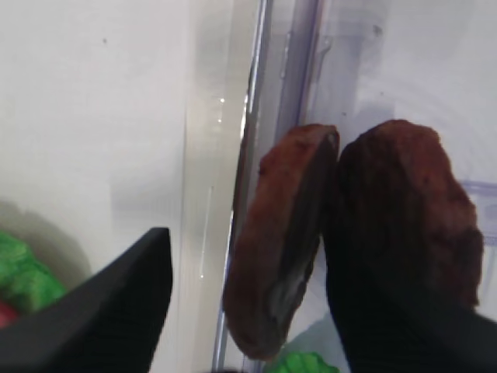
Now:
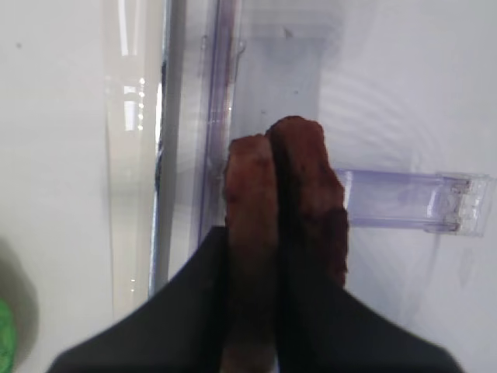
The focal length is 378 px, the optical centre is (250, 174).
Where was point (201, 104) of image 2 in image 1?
[281, 104]
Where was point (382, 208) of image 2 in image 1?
hidden
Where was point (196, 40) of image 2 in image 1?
[280, 36]
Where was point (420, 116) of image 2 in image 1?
out of view
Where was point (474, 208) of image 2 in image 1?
out of view
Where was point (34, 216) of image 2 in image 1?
[106, 214]
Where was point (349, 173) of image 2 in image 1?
hidden
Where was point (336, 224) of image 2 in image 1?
[471, 248]
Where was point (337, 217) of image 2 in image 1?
[471, 239]
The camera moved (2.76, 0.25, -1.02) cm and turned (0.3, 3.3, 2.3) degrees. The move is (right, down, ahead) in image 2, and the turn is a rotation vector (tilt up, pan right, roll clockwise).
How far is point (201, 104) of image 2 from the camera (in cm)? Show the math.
Same point in image 1: (281, 104)
Lens distortion: small
Without the rotation = (281, 104) rotated by (-0.3, -3.3, -2.3) degrees = (256, 105)
Disparity in x = 256 - 201 = 55 px
Pixels from centre = 256 - 250 = 6 px
Depth = (focal length * move right - pixels from centre * move ahead) / disparity = (378 * 2.76 - 6 * (-1.02)) / 55 = (1043.28 - (-6.12)) / 55 = 1049.4 / 55 = 19.1 cm
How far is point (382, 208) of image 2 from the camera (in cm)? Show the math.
Same point in image 1: hidden, so can't triangulate
Depth: about 22.8 cm
